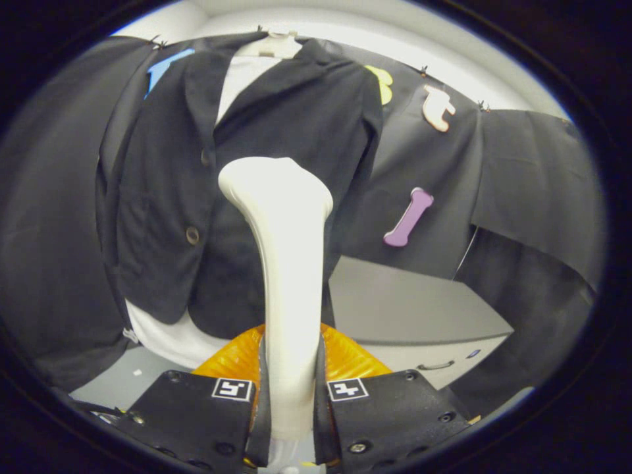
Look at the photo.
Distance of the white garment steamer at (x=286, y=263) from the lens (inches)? 4.6
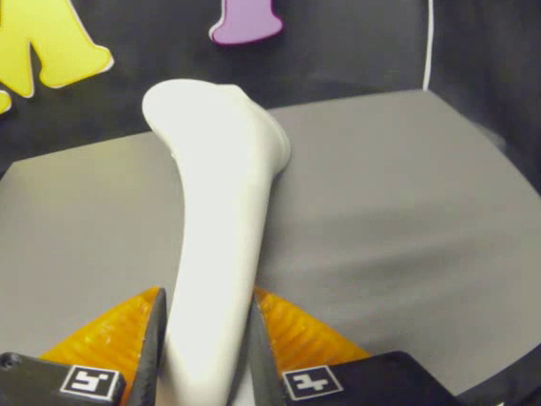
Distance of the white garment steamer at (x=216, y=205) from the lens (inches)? 6.2
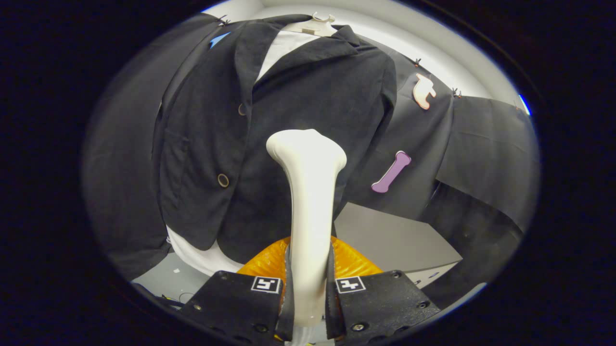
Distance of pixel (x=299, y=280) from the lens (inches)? 3.8
